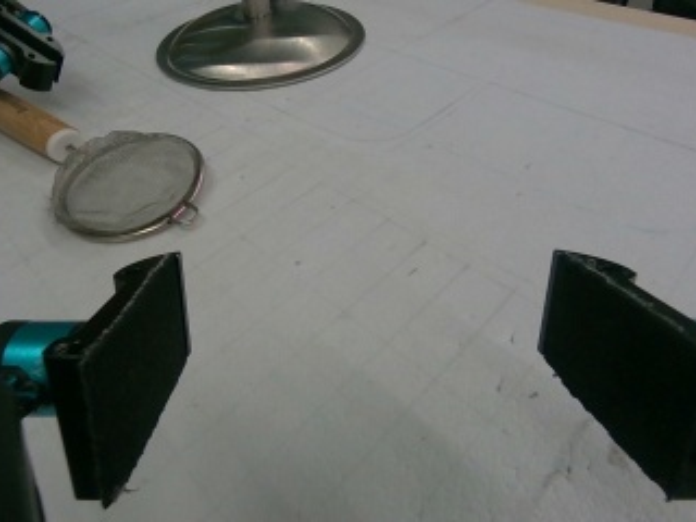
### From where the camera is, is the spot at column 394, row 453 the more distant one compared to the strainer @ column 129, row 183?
no

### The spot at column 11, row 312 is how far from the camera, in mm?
170 mm

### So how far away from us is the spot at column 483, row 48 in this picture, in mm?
314 mm

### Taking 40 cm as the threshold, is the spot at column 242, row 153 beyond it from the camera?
no

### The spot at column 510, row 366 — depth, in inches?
6.0 in

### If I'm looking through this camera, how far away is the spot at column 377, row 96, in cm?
27.3 cm

